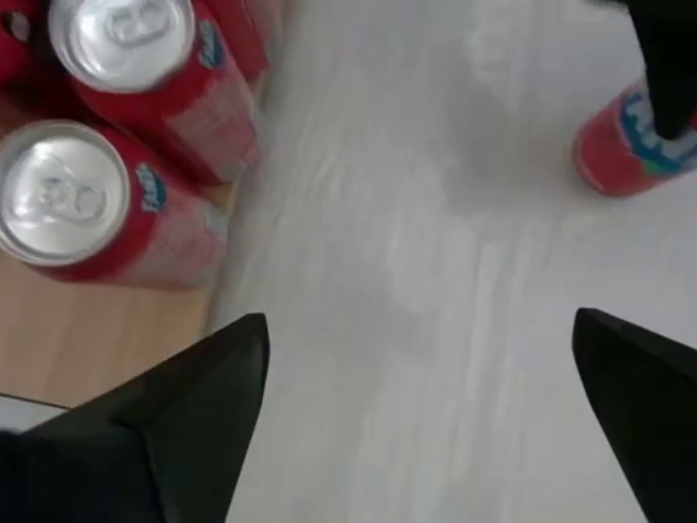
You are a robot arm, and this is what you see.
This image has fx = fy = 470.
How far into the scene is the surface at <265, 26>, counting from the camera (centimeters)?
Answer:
Estimated at 26.5 cm.
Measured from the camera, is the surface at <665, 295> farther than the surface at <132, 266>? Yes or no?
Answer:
yes
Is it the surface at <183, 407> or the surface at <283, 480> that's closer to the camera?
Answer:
The surface at <183, 407> is closer.
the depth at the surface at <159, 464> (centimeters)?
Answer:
Somewhere near 6.4 cm.
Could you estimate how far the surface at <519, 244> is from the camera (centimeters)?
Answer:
About 34.0 cm from the camera.
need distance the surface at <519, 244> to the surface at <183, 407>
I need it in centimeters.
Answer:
roughly 31.0 cm
